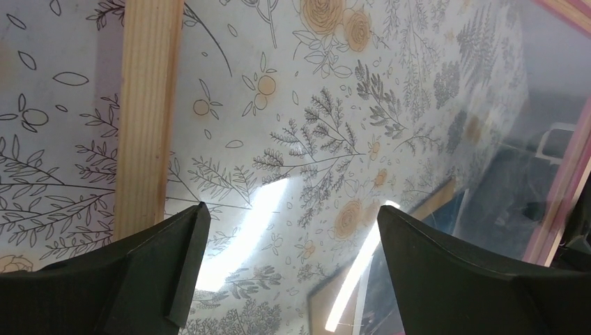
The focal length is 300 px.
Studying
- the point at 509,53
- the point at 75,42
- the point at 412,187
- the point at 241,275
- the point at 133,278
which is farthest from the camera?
the point at 509,53

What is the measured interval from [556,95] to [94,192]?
79.9cm

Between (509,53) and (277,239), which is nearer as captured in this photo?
(277,239)

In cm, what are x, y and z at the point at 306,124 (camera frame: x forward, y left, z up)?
(20.6, -0.7, 3.2)

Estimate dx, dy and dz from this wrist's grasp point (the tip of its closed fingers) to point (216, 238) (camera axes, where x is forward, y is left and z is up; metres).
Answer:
(0.034, 0.047, -0.023)

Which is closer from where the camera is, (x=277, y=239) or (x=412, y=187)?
(x=277, y=239)

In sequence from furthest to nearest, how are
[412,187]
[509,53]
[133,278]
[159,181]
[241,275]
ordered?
1. [509,53]
2. [412,187]
3. [241,275]
4. [159,181]
5. [133,278]

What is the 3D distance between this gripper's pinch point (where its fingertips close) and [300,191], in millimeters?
73

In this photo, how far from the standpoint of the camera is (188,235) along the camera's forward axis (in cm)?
12.2

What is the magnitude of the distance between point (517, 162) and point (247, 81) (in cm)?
60.7

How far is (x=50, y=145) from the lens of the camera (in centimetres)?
11.5

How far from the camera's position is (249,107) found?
0.17m

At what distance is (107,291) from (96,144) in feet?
0.26

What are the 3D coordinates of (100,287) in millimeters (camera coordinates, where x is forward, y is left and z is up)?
(67, 45, -26)

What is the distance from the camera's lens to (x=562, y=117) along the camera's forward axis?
0.66 m

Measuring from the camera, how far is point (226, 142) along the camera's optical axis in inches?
6.58

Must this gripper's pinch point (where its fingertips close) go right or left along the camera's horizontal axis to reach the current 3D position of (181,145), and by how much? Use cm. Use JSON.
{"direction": "left", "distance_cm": 5.6}

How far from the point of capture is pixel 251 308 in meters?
0.23

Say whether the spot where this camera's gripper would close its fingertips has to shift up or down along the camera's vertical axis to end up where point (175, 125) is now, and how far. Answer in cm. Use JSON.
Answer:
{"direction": "up", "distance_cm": 4.1}

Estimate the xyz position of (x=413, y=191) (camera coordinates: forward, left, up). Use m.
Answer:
(0.365, -0.142, -0.025)

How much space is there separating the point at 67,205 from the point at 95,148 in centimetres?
2.7

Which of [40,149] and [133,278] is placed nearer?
[133,278]

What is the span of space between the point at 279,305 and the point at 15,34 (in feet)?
0.75

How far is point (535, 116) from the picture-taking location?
27.43 inches

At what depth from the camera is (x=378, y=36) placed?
230mm

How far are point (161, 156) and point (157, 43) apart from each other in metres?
0.05

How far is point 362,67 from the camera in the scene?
8.98 inches
